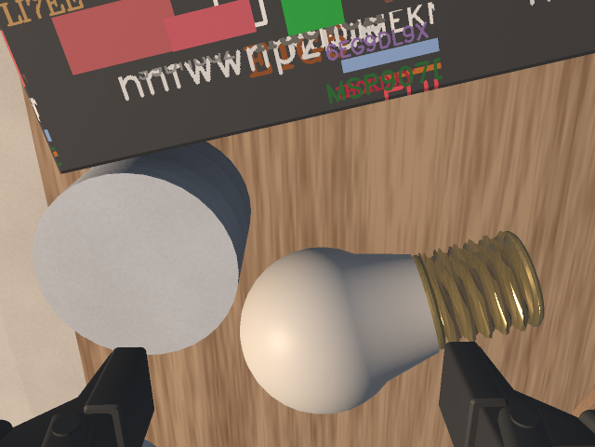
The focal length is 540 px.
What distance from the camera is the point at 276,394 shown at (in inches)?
5.17

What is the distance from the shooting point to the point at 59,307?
12.3cm

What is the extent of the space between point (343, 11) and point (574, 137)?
0.080m

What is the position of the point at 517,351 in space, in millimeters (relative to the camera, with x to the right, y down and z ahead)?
(70, 41, 173)

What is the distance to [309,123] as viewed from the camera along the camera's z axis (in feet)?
0.470

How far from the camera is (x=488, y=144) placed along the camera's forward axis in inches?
5.74

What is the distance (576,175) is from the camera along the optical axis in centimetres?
14.9

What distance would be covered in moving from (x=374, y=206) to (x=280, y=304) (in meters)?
0.044

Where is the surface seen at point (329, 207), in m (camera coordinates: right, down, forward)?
(0.009, -0.005, 0.153)

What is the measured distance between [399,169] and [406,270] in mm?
31

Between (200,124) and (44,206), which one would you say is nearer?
(200,124)

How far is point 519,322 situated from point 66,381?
14.1cm

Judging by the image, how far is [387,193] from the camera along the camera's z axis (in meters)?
0.151

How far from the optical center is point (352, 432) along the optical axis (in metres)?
0.186

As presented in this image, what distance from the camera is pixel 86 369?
0.175 metres

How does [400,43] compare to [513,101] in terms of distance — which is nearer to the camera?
[400,43]

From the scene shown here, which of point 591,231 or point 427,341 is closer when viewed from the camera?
point 427,341
